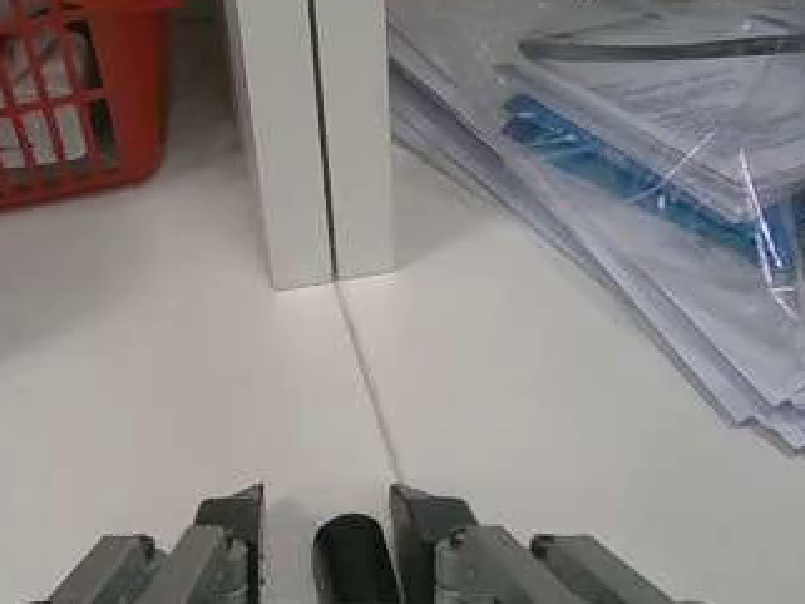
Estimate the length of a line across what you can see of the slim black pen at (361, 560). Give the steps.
Actual size: about 1.6 cm
Edge pixels: (314, 560), (389, 560)
Apparent size = 389 - 314 = 75 px
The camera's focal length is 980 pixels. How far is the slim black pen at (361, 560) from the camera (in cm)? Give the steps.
Distance from the camera = focal length * actual size / apparent size = 980 * 1.6 / 75 = 20.9 cm
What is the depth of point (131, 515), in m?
0.237
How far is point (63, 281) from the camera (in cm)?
31.7
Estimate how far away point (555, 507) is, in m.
0.226
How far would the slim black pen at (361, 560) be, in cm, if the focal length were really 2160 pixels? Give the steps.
Distance from the camera = focal length * actual size / apparent size = 2160 * 1.6 / 75 = 46.1 cm
